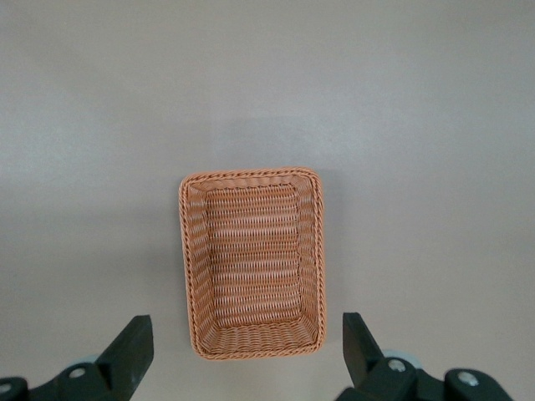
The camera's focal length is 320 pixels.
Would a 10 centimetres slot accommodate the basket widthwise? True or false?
False.
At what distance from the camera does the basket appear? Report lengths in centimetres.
About 61.5 centimetres.
